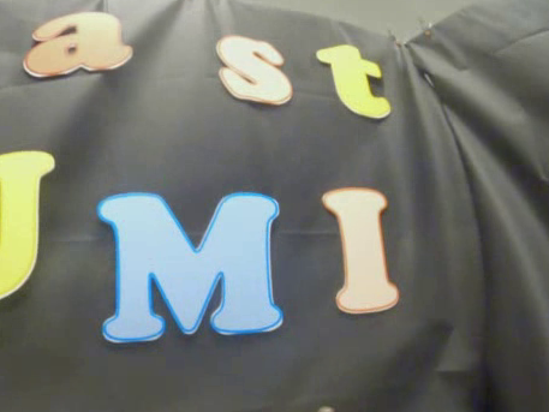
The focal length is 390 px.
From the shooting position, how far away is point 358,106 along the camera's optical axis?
1.117 meters

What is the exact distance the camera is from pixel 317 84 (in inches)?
42.06

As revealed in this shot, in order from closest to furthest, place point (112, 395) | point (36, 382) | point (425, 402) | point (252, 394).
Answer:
point (36, 382) < point (112, 395) < point (252, 394) < point (425, 402)

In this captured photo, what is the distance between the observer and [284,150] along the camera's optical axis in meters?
0.953

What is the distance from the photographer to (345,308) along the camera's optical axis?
90.6 cm

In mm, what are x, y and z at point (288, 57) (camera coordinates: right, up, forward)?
(82, 490, 1055)

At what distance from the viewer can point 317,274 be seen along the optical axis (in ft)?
2.943

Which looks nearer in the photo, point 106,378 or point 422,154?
point 106,378

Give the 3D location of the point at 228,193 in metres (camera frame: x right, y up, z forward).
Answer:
(-0.100, 0.030, 0.857)

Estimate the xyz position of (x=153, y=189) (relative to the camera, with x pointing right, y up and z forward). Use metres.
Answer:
(-0.252, 0.044, 0.787)

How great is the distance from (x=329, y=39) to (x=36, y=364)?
1.314 metres

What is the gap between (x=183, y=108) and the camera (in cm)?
87.3

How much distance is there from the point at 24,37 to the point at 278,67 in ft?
2.198

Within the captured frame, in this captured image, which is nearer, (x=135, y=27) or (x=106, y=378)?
(x=106, y=378)

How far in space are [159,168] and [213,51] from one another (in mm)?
427

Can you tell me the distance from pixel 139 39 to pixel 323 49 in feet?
1.786

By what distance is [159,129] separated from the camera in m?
0.833

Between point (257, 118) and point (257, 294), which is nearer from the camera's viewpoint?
point (257, 294)

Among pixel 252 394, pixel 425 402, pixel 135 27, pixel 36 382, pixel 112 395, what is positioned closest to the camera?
pixel 36 382

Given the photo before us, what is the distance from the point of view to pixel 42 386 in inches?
22.62

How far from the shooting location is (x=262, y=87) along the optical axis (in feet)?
3.256

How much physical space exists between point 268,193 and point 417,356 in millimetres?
659

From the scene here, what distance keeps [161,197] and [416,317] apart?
0.770m
